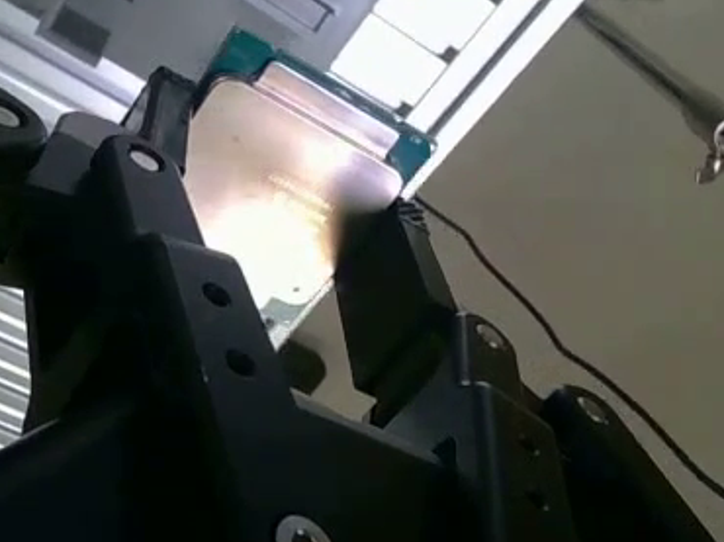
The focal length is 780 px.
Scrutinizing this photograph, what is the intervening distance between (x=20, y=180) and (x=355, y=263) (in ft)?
0.24

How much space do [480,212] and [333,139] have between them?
4.622ft

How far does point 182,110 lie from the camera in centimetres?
12.9

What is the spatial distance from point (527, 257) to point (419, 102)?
120.7 centimetres

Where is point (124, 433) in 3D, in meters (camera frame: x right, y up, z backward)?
(-0.023, -0.016, -0.074)

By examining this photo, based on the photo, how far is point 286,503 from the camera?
67mm

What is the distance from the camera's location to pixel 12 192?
3.77 inches

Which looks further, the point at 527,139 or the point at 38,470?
the point at 527,139

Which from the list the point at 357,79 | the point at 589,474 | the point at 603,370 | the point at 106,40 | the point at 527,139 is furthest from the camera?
the point at 603,370

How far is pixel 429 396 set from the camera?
0.11m

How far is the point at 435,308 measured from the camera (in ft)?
0.43

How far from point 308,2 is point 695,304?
155.3 cm

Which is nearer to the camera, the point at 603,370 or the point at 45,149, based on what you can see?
the point at 45,149

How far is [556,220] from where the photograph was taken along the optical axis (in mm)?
1558

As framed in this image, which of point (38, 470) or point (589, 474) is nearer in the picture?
point (38, 470)

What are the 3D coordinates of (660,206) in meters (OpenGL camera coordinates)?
(0.568, 0.128, -1.568)

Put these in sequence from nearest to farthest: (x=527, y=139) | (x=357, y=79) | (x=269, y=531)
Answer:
(x=269, y=531)
(x=357, y=79)
(x=527, y=139)

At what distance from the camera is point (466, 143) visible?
1.43 m

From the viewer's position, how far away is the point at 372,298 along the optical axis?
0.474 ft

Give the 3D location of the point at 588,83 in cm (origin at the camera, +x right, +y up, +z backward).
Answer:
(39.0, 32.9, -138.2)

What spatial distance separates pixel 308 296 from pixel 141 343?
0.265ft

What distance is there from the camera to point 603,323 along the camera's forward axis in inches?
68.65

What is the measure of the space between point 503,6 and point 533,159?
1.08 meters
